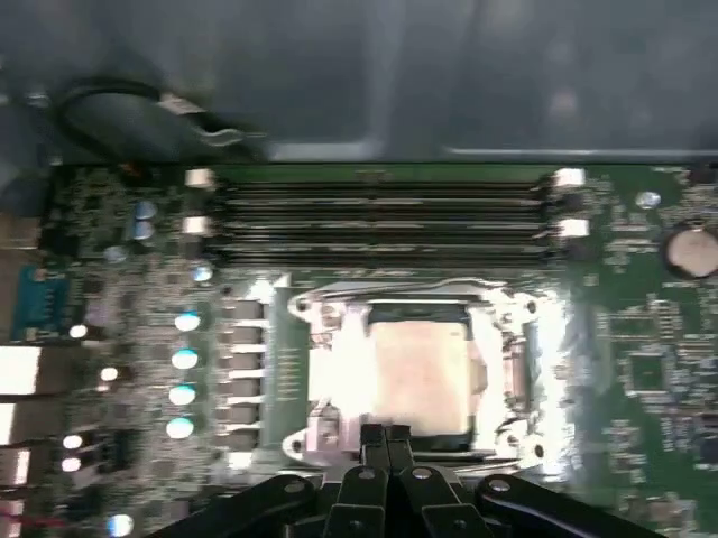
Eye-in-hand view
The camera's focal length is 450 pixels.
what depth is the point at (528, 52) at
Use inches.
5.0
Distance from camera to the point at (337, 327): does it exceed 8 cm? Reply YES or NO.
YES
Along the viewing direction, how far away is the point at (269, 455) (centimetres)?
17.5
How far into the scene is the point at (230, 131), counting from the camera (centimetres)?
17.4
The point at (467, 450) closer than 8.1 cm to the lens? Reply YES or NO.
NO
